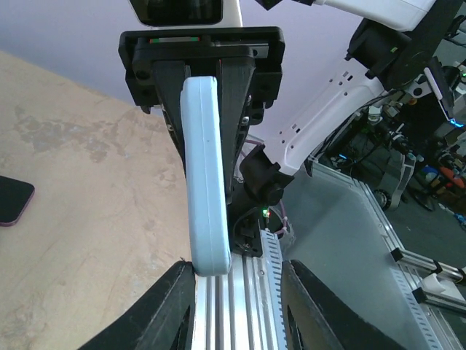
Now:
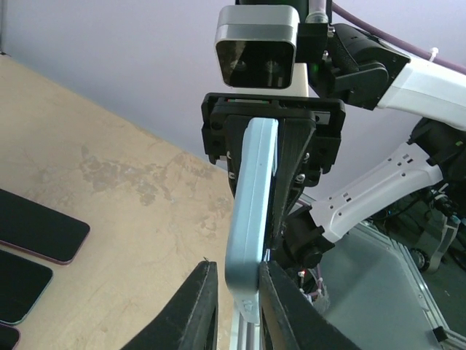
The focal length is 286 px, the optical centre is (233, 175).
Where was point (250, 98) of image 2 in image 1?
moved
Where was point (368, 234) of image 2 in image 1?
[330, 175]
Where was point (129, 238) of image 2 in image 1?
[81, 195]
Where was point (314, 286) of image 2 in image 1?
[279, 225]
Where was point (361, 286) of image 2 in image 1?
[325, 221]
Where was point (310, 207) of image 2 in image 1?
[263, 146]
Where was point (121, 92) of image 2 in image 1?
[56, 47]
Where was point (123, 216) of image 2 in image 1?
[72, 174]
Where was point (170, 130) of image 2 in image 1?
[118, 87]
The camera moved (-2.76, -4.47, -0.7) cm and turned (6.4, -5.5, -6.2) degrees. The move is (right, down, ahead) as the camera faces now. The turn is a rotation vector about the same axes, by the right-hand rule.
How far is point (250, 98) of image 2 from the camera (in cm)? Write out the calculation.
Match in image 1: it moved, so can't triangulate
Depth by eye ≈ 20.3 cm
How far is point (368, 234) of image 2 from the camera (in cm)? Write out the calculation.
Match in image 1: (330, 175)
Lens distortion: small
Corrected for the turn = (330, 175) rotated by (-6.4, 5.5, 6.2) degrees = (360, 220)
Disparity in y = 220 - 234 = -14 px
Pixels from centre = 220 - 175 = 45 px
Depth = (focal length · move down - pixels from centre · move ahead) / disparity = (286 · (-4.47) - 45 · (-0.7)) / (-14) = (-1278.42 - (-31.5)) / (-14) = -1246.92 / (-14) = 89.1 cm
